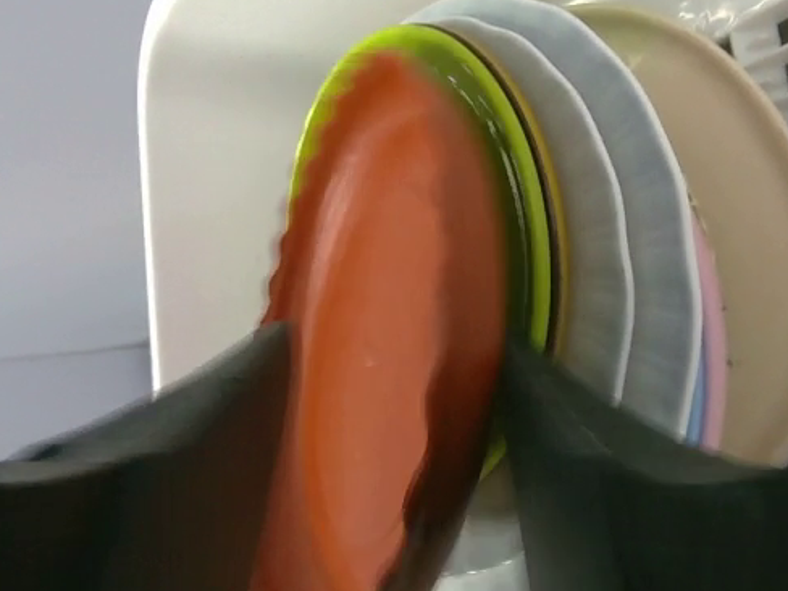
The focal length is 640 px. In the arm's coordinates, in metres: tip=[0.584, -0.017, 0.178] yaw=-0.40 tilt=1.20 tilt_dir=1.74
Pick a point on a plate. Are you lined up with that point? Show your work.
Plate: pixel (748, 173)
Where the gripper would land if it went straight down: (391, 338)
Gap right in the image: about 0.028 m
Gap up in the image: about 0.047 m
Image right, in the arm's axes = (cos(yaw), sin(yaw)) = (cos(-0.40), sin(-0.40)) = (0.921, -0.389)
Image up, in the arm's axes = (-sin(yaw), cos(yaw)) = (0.389, 0.921)
Move = gap right * image right + gap up * image up = 0.028 * (0.921, -0.389) + 0.047 * (0.389, 0.921) = (0.044, 0.032) m
Goal = tip + move = (0.584, -0.017) + (0.044, 0.032) = (0.628, 0.015) m
Distance to move = sqrt(0.044^2 + 0.032^2) = 0.054 m
Lined up (within 0.02 m)? 0.054 >= 0.02, so no
